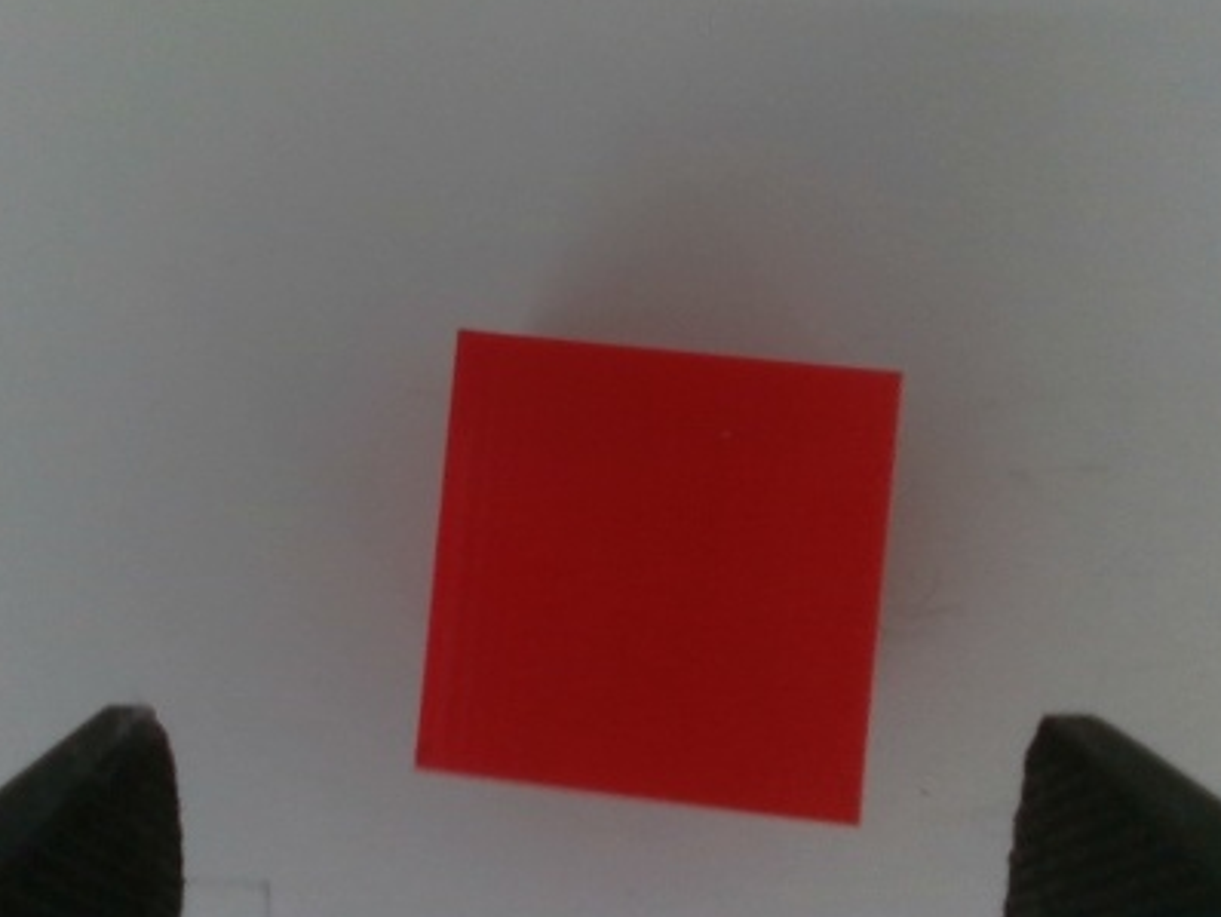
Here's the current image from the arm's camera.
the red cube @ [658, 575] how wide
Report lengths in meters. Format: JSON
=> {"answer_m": 0.050}
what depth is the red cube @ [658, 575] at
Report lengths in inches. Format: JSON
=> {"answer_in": 6.1}
